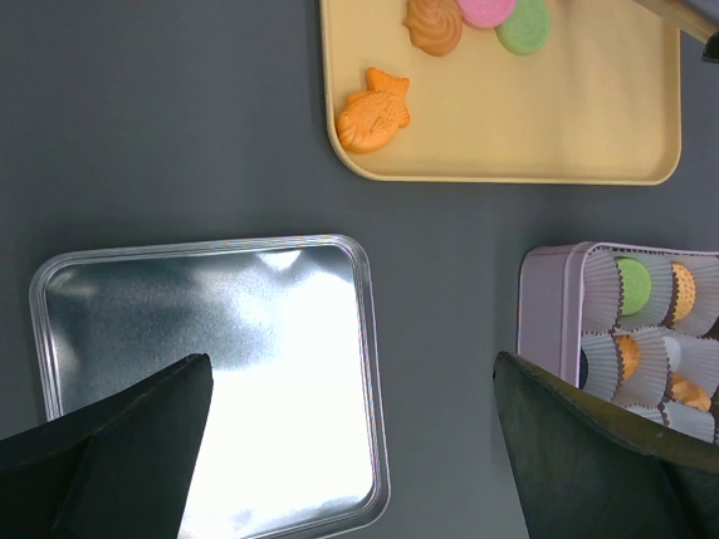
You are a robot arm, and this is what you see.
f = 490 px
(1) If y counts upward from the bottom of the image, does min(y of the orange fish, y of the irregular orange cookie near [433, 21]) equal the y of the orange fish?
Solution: yes
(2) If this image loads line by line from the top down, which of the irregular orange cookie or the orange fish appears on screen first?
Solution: the irregular orange cookie
